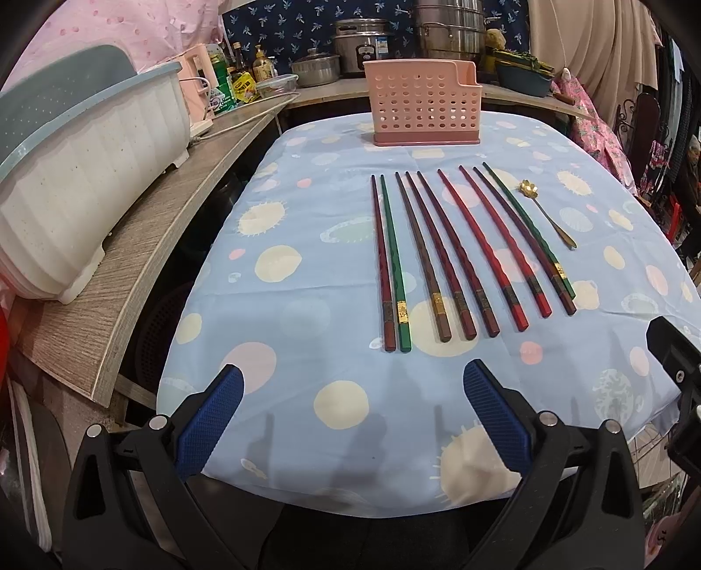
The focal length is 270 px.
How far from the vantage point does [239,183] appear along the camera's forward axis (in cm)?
57.7

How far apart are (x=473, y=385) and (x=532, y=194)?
0.292m

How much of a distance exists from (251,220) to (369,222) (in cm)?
14.9

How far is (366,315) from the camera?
8.14 inches

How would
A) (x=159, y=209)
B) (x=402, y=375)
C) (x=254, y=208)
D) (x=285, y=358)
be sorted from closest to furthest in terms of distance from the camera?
1. (x=402, y=375)
2. (x=285, y=358)
3. (x=159, y=209)
4. (x=254, y=208)

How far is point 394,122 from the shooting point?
0.370 meters

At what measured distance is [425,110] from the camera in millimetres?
346

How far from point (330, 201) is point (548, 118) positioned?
99.3cm

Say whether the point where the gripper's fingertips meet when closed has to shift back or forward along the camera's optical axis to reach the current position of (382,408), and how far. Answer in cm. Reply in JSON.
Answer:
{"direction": "forward", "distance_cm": 2.8}

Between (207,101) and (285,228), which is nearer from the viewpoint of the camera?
(285,228)

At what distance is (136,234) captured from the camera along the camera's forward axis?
23.3 cm

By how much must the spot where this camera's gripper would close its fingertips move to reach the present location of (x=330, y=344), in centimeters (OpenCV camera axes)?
(-1.5, 1.0, 6.4)

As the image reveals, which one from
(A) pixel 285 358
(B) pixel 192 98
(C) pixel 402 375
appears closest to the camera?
(C) pixel 402 375

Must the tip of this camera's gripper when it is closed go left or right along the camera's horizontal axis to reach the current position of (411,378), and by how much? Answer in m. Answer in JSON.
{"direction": "right", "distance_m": 0.040}

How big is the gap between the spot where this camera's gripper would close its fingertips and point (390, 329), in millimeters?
67

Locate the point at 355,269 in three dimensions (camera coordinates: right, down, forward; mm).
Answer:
(4, -13, 237)

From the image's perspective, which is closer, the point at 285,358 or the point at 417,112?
the point at 285,358

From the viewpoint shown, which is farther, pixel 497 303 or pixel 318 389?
pixel 497 303

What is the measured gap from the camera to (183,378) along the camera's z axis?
0.618ft

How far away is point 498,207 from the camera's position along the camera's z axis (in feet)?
0.874

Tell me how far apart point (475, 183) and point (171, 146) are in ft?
1.449

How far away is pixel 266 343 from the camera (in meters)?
0.203

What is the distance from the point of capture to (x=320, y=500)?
4.92 inches

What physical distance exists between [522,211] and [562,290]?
0.365ft

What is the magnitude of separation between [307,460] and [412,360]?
0.097 meters

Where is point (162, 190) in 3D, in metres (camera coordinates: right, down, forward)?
(-0.270, -0.133, 0.298)

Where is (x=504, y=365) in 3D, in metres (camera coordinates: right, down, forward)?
(0.107, 0.057, 0.161)
